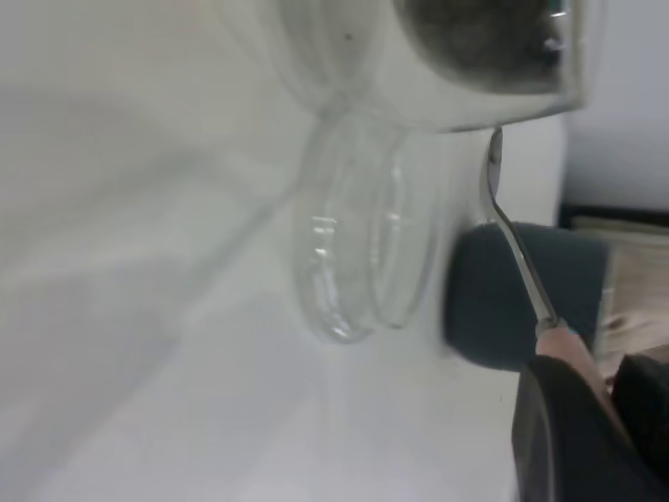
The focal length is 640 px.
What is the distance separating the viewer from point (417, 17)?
183mm

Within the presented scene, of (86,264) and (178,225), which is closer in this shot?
(86,264)

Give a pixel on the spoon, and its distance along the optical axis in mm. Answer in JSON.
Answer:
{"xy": [521, 261], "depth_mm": 374}

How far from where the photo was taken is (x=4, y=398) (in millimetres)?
121

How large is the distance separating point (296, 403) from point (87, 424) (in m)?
0.102

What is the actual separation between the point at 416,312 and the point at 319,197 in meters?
0.146

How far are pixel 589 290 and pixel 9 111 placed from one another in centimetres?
31.3

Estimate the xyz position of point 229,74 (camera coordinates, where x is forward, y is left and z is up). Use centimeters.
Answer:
(17.1, 3.0, 4.9)

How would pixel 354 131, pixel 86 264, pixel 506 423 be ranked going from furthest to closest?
pixel 506 423 → pixel 354 131 → pixel 86 264

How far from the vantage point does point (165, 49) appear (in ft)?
0.484

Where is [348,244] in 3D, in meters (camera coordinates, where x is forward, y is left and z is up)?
(0.254, -0.003, 0.006)

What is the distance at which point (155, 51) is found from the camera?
0.144 metres

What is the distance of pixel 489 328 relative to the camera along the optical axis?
0.381 meters

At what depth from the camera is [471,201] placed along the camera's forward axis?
1.432ft

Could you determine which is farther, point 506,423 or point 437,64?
point 506,423

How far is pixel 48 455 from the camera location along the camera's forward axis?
133 mm

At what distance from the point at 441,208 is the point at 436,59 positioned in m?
0.191

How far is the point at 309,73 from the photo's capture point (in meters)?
0.209
